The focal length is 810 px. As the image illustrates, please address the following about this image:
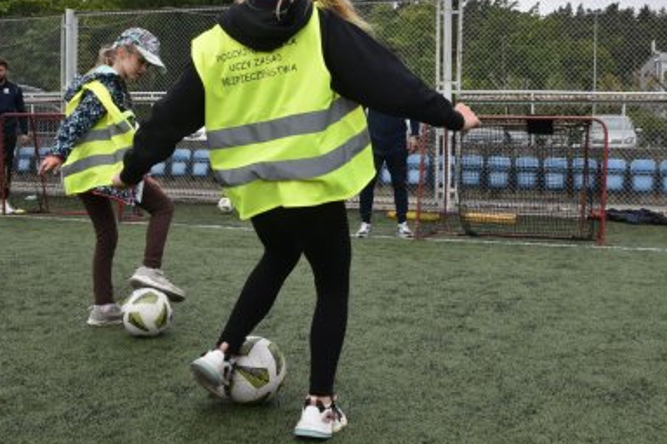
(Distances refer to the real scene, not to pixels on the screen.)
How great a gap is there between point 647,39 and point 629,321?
246 inches

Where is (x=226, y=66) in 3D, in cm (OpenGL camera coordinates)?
(-38, 55, -289)

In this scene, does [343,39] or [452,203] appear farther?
[452,203]

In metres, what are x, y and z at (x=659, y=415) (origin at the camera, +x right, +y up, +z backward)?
(1.29, -0.77, -3.18)

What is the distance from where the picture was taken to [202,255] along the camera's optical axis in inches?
287

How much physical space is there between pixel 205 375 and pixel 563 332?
219cm

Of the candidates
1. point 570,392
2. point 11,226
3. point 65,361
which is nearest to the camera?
point 570,392

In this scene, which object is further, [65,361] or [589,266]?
[589,266]

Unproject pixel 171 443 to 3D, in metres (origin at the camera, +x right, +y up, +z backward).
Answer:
(-0.58, -0.80, -3.00)

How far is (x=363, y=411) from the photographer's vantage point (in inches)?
130

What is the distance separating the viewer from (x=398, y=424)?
124 inches

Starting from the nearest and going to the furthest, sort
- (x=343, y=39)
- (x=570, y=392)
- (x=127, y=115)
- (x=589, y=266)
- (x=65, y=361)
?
(x=343, y=39) < (x=570, y=392) < (x=65, y=361) < (x=127, y=115) < (x=589, y=266)

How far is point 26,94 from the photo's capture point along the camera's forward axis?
43.7 ft

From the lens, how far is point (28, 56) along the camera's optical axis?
1338 centimetres

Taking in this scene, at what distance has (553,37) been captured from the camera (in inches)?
399

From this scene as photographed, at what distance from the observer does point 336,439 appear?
3.01 m

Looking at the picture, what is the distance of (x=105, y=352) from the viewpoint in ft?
13.9

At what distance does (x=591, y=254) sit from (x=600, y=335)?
10.3ft

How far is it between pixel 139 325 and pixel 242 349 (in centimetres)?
125

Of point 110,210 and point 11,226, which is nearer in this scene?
point 110,210

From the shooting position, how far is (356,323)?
15.5 ft

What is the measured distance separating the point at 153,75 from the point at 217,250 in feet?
20.4

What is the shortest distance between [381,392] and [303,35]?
159cm
